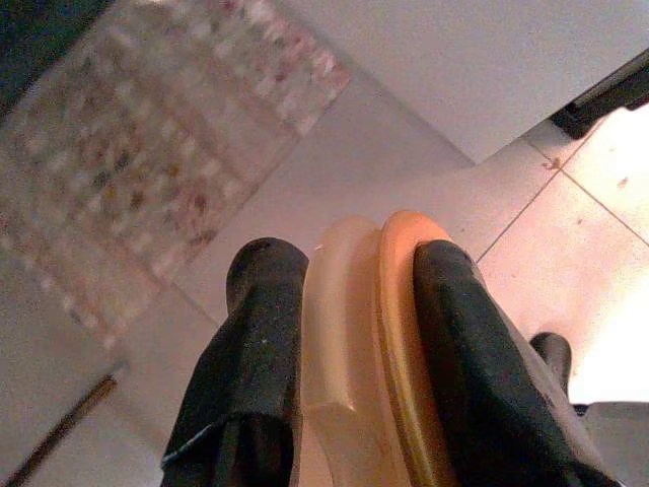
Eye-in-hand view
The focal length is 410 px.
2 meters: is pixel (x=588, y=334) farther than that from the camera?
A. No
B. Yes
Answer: A
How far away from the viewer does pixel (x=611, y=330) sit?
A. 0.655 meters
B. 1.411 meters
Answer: A
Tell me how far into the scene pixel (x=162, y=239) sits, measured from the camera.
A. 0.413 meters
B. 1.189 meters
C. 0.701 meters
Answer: C
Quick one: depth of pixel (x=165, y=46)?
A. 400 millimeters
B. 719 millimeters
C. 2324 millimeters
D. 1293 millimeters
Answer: B
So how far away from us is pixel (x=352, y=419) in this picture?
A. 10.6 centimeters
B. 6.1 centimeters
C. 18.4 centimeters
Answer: B
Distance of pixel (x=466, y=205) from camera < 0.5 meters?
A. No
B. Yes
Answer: A
